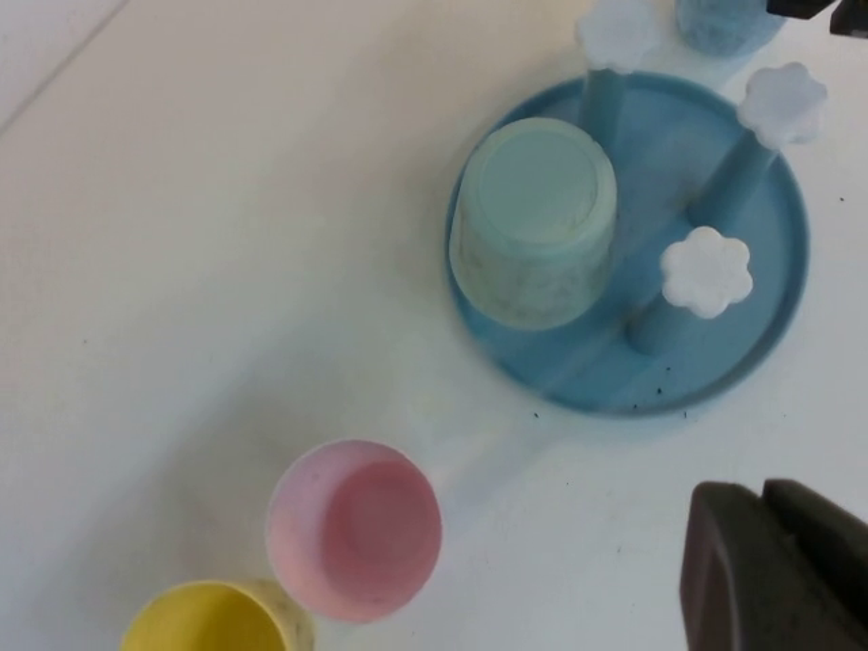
- Is the light blue cup located at 532,233 skinnier than 4.5 cm? Answer yes or no.
- no
- Versus the light blue cup located at 532,233, is the yellow cup located at 206,616 further right or further left in the image?
- left
- On the screen, to get to the yellow cup located at 206,616, which vertical direction does the light blue cup located at 532,233 need to take?
- down
